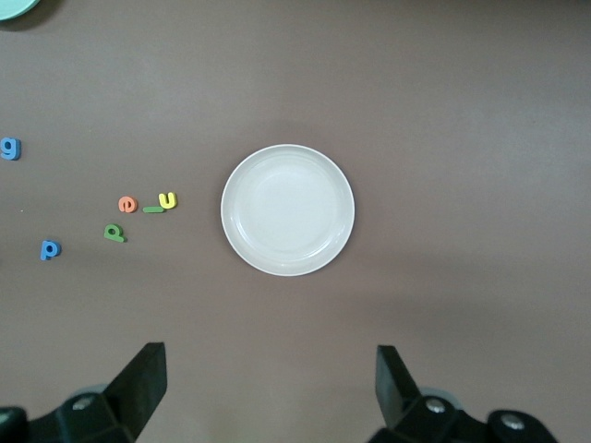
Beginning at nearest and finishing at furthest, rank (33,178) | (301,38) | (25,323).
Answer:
1. (301,38)
2. (33,178)
3. (25,323)

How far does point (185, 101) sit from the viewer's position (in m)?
0.531

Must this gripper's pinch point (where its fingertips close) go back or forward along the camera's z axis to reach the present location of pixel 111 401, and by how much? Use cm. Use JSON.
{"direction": "back", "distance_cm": 5.4}

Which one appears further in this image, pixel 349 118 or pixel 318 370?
pixel 318 370

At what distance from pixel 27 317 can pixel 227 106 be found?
491 millimetres

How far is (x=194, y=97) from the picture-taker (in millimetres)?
530

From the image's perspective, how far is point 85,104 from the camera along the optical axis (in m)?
0.535

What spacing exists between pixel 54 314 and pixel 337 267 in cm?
48.2

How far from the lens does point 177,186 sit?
21.82 inches

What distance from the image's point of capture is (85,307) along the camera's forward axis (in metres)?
0.593

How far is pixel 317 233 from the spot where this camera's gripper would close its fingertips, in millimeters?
401

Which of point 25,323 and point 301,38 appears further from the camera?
point 25,323

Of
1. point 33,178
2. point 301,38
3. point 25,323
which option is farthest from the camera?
point 25,323

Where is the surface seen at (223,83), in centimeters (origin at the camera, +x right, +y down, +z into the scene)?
(-11.0, -20.6, 52.6)

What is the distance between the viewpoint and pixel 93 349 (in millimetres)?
607

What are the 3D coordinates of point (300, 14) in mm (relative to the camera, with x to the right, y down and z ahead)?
(4, -298, 507)

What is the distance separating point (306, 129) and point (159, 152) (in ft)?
0.745

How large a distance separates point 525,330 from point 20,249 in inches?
33.03

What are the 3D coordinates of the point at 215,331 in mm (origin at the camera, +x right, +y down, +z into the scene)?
(-137, 182, 596)

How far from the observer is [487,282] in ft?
1.875

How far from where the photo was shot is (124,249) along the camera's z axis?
1.883 feet

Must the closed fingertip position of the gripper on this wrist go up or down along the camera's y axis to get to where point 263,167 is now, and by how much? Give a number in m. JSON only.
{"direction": "up", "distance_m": 0.144}

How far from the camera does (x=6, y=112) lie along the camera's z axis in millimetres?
539

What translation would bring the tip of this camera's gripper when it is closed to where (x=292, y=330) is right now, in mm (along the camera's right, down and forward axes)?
(2, 119, 429)

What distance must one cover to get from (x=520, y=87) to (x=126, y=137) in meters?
0.593

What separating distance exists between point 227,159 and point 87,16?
11.24 inches

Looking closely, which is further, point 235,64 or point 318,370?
point 318,370
